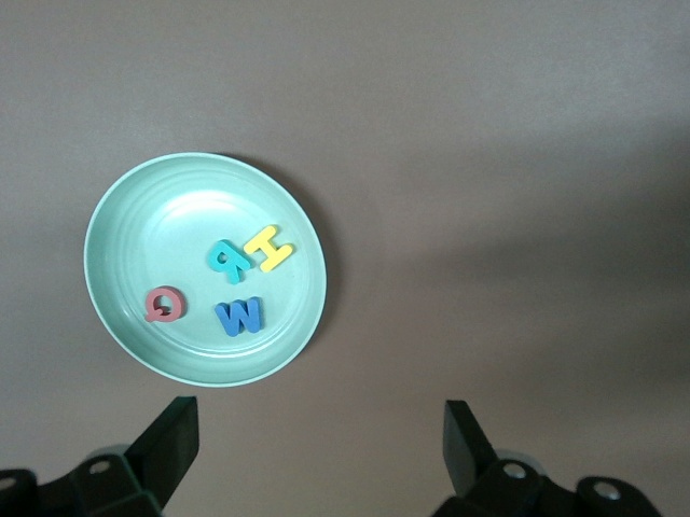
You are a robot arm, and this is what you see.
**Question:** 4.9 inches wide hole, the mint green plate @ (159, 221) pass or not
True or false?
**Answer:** false

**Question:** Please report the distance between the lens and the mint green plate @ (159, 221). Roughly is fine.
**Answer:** ~14 inches

